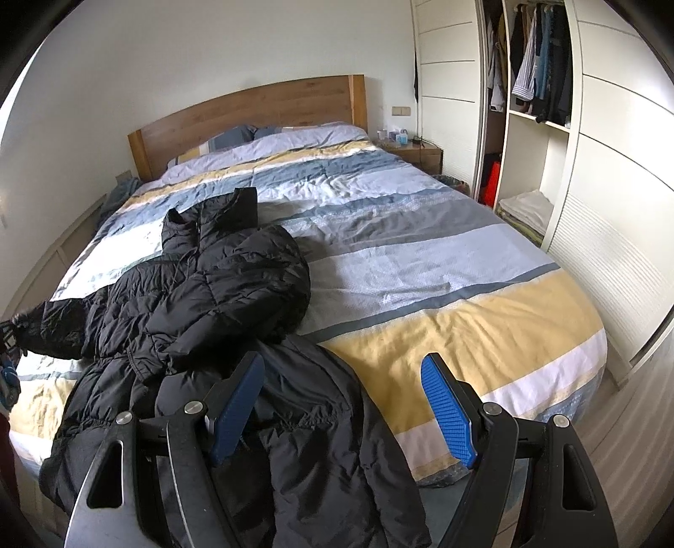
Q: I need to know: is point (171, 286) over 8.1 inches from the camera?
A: yes
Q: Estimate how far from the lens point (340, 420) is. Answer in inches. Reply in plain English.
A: Seen from the camera, point (340, 420) lies at a depth of 10 inches.
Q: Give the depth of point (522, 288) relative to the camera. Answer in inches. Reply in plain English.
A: Point (522, 288) sits 16 inches from the camera.
